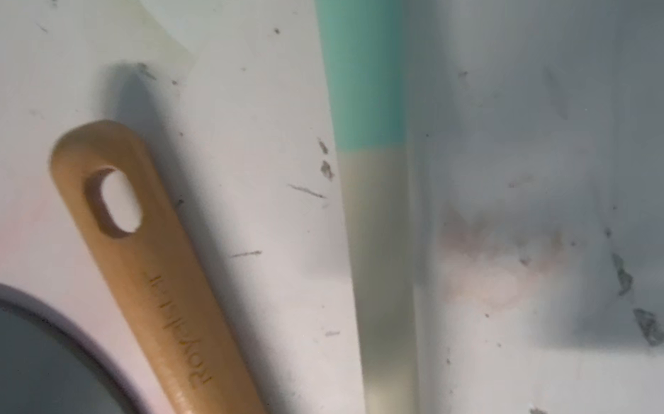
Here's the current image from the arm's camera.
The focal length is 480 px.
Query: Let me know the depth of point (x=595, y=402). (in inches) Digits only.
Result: 4.3
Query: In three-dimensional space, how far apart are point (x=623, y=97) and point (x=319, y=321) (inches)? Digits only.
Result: 3.5
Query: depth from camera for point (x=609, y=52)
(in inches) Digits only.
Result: 3.6
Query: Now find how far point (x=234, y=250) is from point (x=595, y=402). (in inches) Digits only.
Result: 3.8
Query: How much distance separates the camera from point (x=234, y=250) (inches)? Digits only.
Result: 5.3
